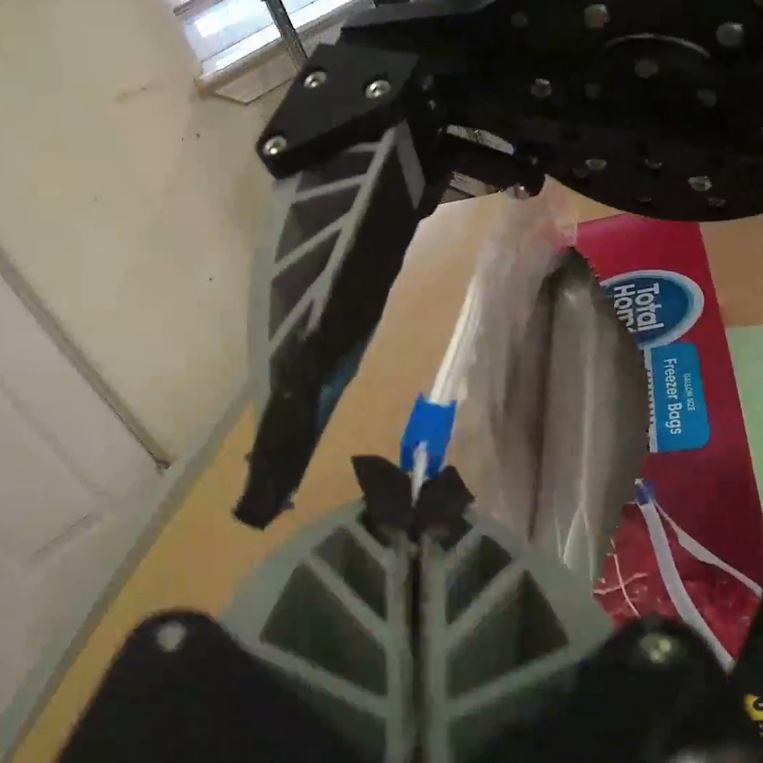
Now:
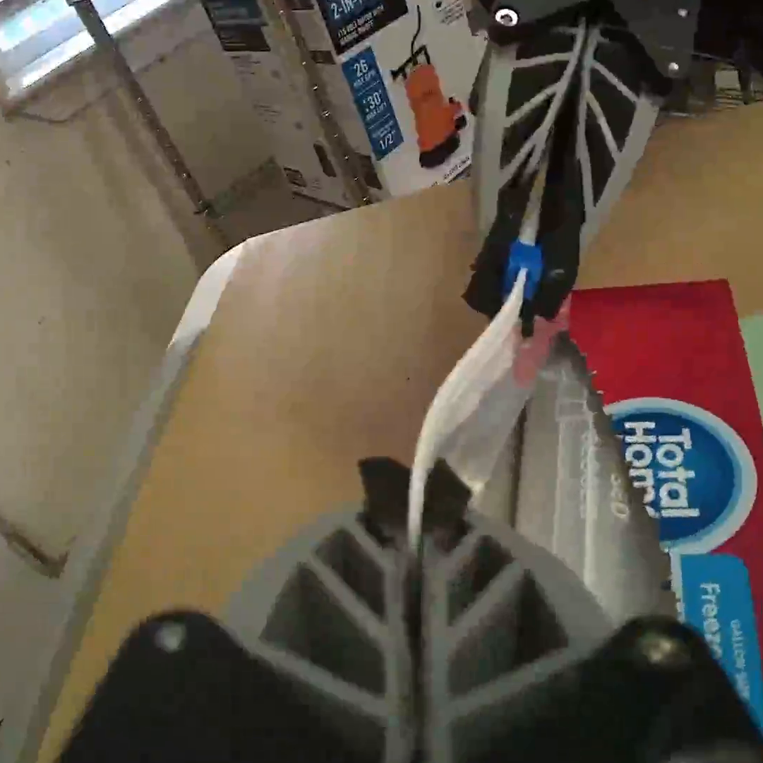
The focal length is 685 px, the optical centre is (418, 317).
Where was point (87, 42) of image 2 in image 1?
[274, 35]
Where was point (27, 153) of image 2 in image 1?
[216, 128]
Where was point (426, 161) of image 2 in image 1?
hidden
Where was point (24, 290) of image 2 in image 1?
[199, 248]
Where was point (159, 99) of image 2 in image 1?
hidden
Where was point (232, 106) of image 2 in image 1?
hidden
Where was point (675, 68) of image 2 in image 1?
moved
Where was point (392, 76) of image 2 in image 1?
hidden
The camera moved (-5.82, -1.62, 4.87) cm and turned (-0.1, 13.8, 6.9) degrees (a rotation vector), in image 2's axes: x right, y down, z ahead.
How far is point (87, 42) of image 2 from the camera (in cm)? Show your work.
Same point in image 1: (274, 35)
Lens distortion: too large to triangulate
Depth by eye ≈ 89.7 cm
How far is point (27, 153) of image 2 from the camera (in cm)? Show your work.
Same point in image 1: (216, 128)
Lens distortion: too large to triangulate
Depth by eye ≈ 91.2 cm
